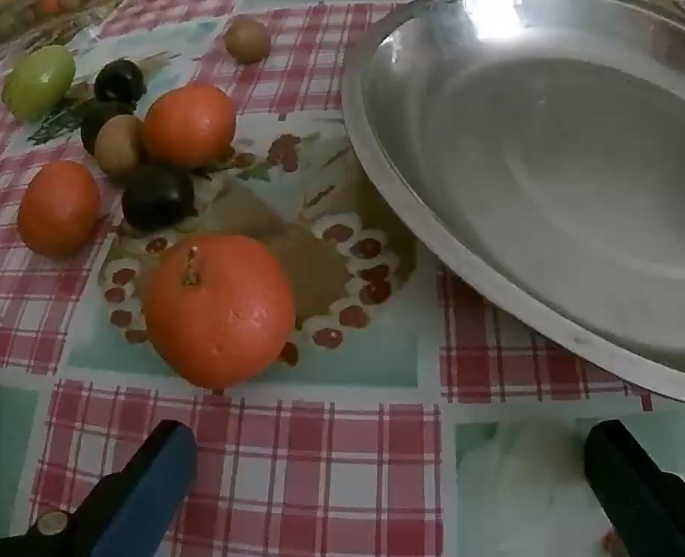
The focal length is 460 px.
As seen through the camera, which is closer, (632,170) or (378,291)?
(378,291)

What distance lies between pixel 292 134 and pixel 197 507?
0.465ft

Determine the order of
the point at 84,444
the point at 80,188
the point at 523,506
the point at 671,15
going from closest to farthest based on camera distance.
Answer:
the point at 523,506, the point at 84,444, the point at 80,188, the point at 671,15

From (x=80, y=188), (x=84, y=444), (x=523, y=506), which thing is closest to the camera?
(x=523, y=506)

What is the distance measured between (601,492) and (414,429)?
5.0cm

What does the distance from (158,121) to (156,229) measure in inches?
1.58

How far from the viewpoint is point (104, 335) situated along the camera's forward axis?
137 millimetres

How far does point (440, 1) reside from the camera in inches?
7.25

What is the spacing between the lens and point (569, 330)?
0.087 metres

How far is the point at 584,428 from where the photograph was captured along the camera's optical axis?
105 millimetres

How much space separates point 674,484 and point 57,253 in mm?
195

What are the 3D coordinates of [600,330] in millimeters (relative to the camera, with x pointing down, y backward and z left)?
(15, -118, -75)

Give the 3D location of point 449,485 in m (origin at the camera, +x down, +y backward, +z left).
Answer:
(0.050, -0.101, -0.025)

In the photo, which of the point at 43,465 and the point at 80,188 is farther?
the point at 80,188

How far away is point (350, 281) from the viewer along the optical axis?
5.47 inches

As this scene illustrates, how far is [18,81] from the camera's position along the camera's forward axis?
206mm

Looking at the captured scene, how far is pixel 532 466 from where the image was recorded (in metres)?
0.101

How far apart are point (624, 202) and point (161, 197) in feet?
0.552

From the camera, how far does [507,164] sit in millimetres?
160

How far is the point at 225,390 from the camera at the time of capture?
12.2cm

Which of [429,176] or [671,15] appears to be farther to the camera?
[671,15]

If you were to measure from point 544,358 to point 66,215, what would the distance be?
16.2cm

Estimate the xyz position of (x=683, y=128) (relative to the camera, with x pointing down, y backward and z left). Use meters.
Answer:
(-0.076, -0.171, -0.165)
